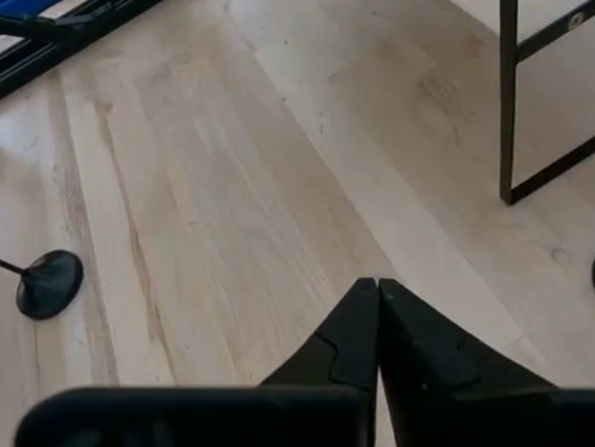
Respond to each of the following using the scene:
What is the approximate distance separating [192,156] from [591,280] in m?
0.374

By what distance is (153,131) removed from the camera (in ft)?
1.675

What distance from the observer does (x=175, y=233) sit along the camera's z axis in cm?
42.7

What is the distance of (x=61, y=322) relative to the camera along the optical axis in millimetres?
424

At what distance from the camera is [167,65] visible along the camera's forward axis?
56.4cm

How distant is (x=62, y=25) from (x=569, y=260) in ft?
2.258

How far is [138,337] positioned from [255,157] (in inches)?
7.56

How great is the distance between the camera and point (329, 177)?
39.6 cm

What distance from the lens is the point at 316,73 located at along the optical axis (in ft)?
1.523

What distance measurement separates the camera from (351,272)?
0.346 metres

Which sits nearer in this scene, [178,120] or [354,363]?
[354,363]

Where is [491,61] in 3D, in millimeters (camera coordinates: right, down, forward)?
(178, -149, 394)

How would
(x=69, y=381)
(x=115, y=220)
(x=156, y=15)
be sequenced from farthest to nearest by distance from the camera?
1. (x=156, y=15)
2. (x=115, y=220)
3. (x=69, y=381)

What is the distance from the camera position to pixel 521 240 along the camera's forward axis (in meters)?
0.311

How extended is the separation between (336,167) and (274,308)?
0.136 meters

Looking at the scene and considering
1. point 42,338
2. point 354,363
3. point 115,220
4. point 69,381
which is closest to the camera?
point 354,363

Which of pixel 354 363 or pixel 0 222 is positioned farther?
pixel 0 222

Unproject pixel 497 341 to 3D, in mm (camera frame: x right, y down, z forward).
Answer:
(133, 78, 286)

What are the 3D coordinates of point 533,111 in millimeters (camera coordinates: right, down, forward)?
(197, -94, 355)

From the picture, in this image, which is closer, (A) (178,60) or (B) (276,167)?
(B) (276,167)

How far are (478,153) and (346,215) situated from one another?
120 mm

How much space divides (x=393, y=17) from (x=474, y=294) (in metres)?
0.314

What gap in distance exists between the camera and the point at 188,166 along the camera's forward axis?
1.524 ft
